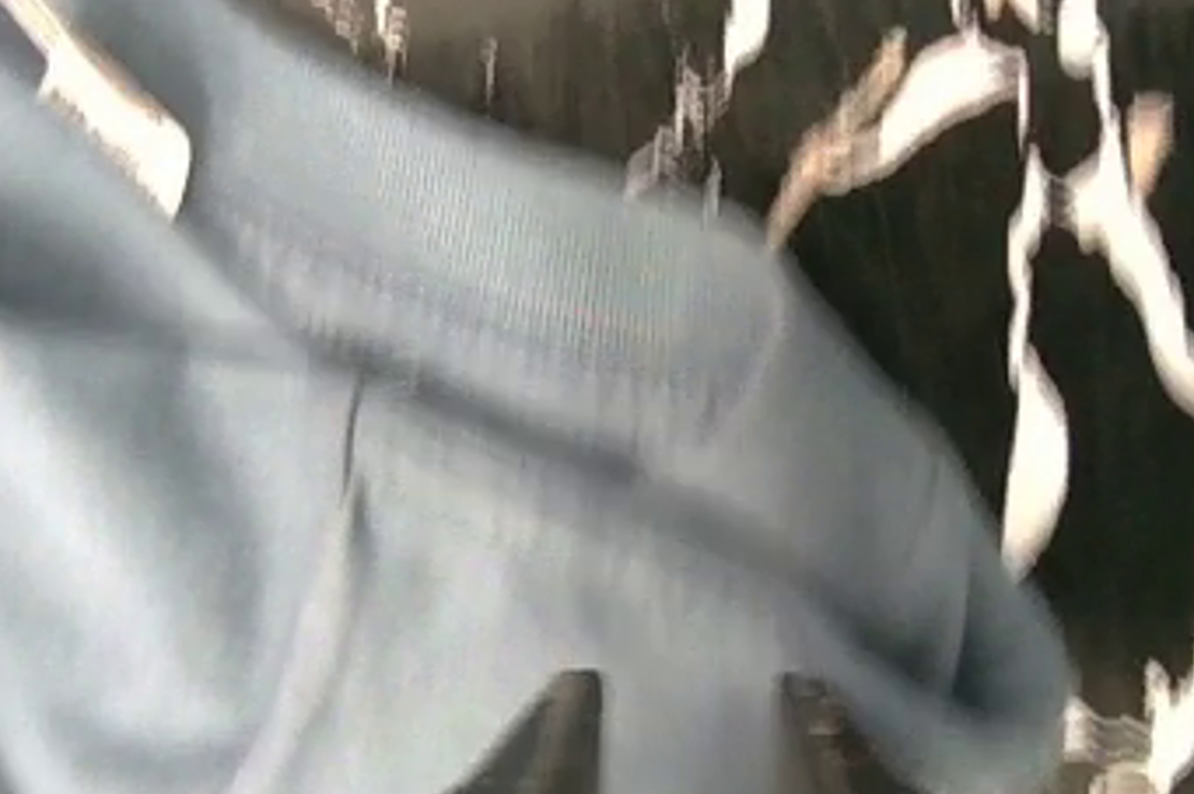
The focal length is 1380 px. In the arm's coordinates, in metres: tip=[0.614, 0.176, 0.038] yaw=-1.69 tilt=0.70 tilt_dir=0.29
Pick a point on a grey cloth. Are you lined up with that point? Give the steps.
Grey cloth: at (61, 554)
Spot straight below the gripper: (719, 667)
Error right in the picture ≈ -0.088 m
Error up in the picture ≈ 0.009 m
Picture right, in the arm's axes = (cos(yaw), sin(yaw)) = (cos(-1.69), sin(-1.69)) = (-0.119, -0.993)
Picture up, in the arm's axes = (-sin(yaw), cos(yaw)) = (0.993, -0.119)
Move = error right · picture right + error up · picture up = -0.088 · (-0.119, -0.993) + 0.009 · (0.993, -0.119) = (0.019, 0.086) m
New position = tip + move = (0.614, 0.176) + (0.019, 0.086) = (0.633, 0.262) m
Distance to move = √(0.019² + 0.086²) = 0.088 m
Lined up (within 0.02 m)? 0.088 ≥ 0.02, so no
